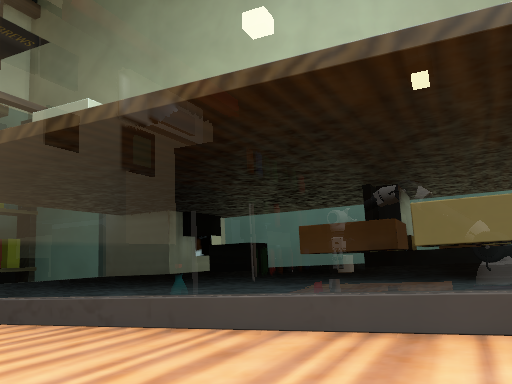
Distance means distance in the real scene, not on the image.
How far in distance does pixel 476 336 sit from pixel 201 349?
0.262 metres

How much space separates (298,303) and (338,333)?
5.5 cm

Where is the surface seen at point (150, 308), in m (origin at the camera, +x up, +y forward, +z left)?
(-0.155, 0.575, 0.141)

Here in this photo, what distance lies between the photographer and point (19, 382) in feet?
1.063

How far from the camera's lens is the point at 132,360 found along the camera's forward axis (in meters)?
0.380

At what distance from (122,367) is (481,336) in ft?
1.077

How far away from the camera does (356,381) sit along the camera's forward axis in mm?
283

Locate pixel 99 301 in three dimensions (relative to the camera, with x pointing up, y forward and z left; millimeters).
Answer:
(-156, 613, 222)

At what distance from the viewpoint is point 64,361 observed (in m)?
0.391

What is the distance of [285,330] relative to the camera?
1.622 feet

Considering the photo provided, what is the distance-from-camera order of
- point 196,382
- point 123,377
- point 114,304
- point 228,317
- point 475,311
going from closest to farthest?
point 196,382, point 123,377, point 475,311, point 228,317, point 114,304

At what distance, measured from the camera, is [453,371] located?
0.968 ft

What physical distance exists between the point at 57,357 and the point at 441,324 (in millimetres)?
374

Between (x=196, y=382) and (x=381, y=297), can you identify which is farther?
(x=381, y=297)

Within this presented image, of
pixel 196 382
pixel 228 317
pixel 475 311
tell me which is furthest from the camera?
pixel 228 317

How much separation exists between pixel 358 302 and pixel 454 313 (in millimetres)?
94

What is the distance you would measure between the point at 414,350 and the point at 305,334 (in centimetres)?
13.2

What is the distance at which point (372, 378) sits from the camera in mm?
288

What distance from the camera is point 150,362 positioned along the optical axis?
0.369m

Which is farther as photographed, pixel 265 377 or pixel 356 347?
pixel 356 347

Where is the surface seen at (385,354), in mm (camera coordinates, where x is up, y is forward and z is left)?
(-134, 355, -107)

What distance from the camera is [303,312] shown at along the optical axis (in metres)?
0.488

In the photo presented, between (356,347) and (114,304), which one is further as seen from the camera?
(114,304)
